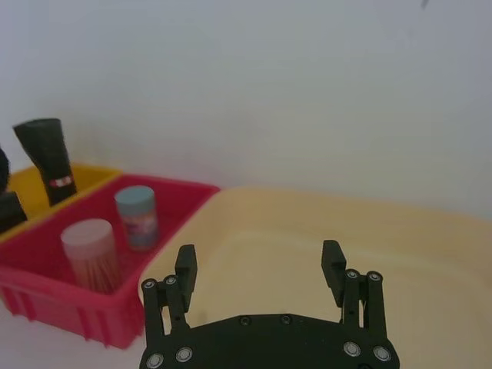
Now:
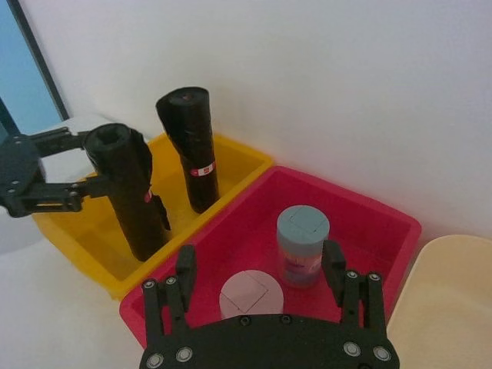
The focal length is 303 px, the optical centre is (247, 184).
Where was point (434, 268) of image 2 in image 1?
[233, 216]
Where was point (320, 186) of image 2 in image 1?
[155, 180]
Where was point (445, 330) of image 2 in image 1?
[244, 253]
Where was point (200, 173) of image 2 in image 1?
[58, 184]
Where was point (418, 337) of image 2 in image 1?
[226, 260]
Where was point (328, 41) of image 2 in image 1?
[140, 81]
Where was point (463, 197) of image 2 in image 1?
[237, 165]
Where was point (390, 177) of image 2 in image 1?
[198, 164]
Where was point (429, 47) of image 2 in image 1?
[190, 78]
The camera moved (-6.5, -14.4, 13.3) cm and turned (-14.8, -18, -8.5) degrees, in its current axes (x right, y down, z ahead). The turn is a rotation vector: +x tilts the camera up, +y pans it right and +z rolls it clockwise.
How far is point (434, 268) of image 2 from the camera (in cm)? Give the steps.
In image 1: (233, 216)
Lens distortion: small
Corrected for the turn = (233, 216) rotated by (14.8, 18, 8.5) degrees = (332, 141)
Shift in y = 141 - 268 = -127 px
Pixels from centre = 141 - 184 = -43 px
Depth = (focal length * move down - pixels from centre * move ahead) / shift = (303 * (-14.4) - (-43) * 13.3) / (-127) = (-4363.2 - (-571.9)) / (-127) = -3791.3 / (-127) = 29.9 cm
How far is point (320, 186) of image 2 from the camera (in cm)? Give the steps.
In image 1: (155, 180)
Lens distortion: small
Corrected for the turn = (155, 180) rotated by (14.8, 18, 8.5) degrees = (259, 95)
Shift in y = 95 - 186 = -91 px
Pixels from centre = 95 - 184 = -89 px
Depth = (focal length * move down - pixels from centre * move ahead) / shift = (303 * (-14.4) - (-89) * 13.3) / (-91) = (-4363.2 - (-1183.7)) / (-91) = -3179.5 / (-91) = 34.9 cm
